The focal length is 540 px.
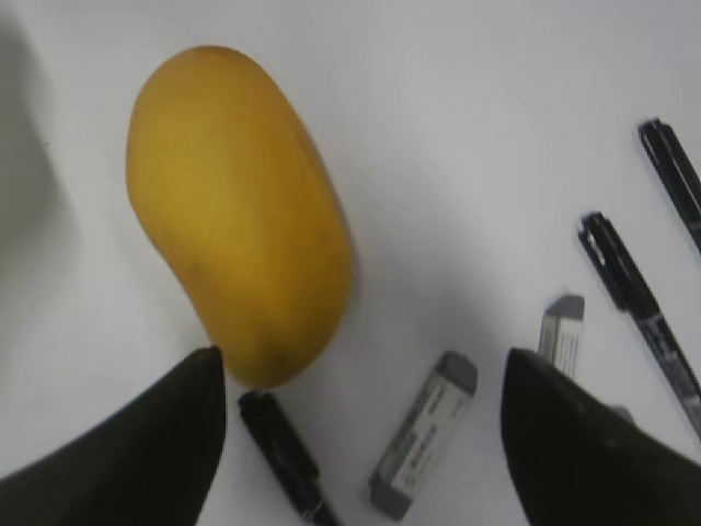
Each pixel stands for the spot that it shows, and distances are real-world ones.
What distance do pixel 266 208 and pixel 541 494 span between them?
116mm

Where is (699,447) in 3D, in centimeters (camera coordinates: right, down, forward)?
(15.7, 9.2, 24.5)

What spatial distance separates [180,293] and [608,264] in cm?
18.5

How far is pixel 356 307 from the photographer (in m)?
0.23

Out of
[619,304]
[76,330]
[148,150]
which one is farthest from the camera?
[619,304]

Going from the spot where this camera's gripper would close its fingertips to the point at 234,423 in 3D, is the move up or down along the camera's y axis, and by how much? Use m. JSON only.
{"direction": "down", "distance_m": 0.037}

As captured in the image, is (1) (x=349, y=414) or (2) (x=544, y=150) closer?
(1) (x=349, y=414)

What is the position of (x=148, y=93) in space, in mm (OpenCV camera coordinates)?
(-69, -51, 184)

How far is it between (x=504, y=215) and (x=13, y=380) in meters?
0.21

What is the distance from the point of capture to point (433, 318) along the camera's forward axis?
9.13 inches

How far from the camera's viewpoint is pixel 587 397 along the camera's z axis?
0.308 ft

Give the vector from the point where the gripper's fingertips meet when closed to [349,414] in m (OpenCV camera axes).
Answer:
(-0.003, 0.036, 0.104)

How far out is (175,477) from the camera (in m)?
0.09

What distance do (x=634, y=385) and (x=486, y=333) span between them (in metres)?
0.07

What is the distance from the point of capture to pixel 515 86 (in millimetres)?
246

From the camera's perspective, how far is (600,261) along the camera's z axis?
0.24 meters

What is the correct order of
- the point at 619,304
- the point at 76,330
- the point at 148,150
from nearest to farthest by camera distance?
the point at 148,150 → the point at 76,330 → the point at 619,304

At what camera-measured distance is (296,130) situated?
197 millimetres

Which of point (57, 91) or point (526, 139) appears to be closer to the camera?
point (57, 91)

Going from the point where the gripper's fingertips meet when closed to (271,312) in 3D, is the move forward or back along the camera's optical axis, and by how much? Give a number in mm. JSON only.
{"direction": "forward", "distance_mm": 61}

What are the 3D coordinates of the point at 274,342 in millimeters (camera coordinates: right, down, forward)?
(-26, 34, 186)

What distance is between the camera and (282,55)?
23.3cm

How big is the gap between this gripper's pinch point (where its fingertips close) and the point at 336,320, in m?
0.08

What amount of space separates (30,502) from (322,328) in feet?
0.44

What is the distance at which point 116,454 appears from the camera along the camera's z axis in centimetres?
7.7

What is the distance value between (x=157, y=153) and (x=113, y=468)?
121 millimetres
